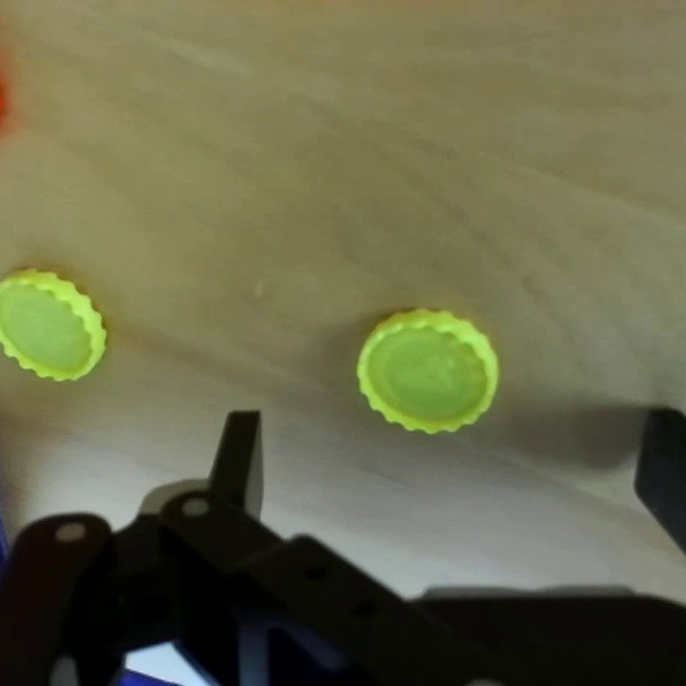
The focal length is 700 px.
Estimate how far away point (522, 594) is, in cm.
9.7
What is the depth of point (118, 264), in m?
0.173
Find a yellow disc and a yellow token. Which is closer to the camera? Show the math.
Yellow disc: pixel (44, 320), depth: about 18.3 cm
Yellow token: pixel (429, 363), depth: about 16.1 cm
Depths: 16.1 < 18.3
Closer to the camera: yellow token
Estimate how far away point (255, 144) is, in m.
0.145
